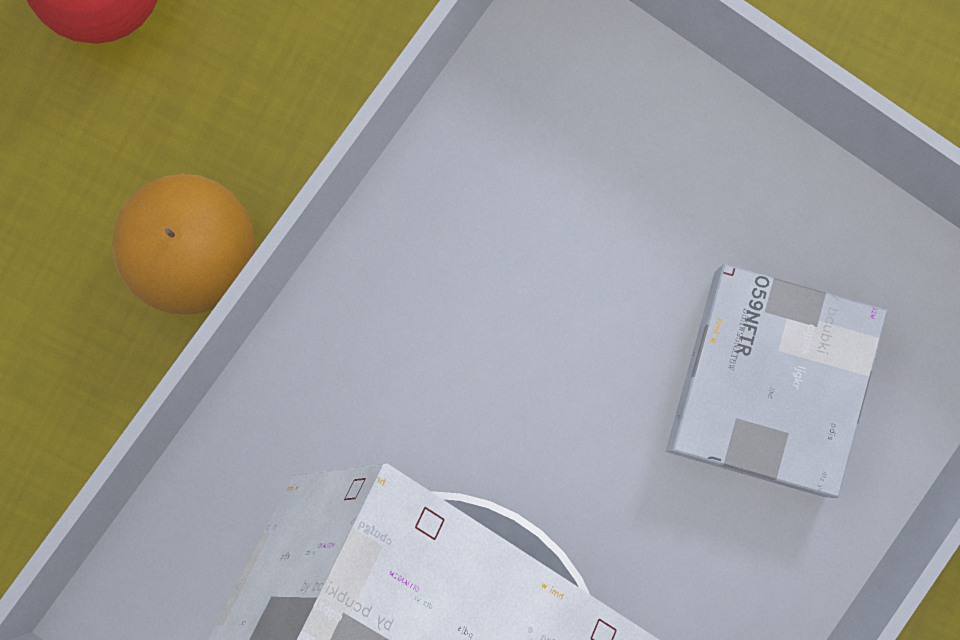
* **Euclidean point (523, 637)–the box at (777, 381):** 19.0 cm
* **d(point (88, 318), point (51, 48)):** 12.7 cm
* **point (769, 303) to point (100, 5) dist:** 31.7 cm
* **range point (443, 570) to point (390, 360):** 18.4 cm
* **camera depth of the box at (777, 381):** 70.1 cm
